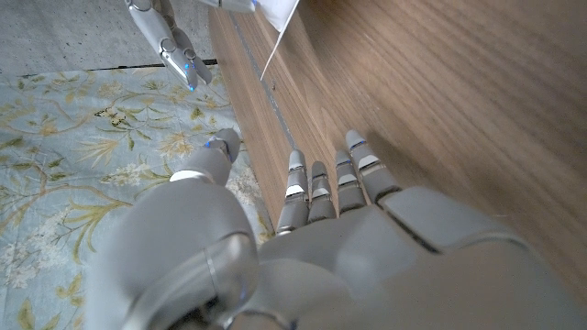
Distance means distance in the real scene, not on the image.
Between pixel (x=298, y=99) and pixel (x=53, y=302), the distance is 0.532 m.
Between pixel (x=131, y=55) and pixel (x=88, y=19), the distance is 0.137 m.
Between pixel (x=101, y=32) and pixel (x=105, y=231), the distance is 0.716 m.
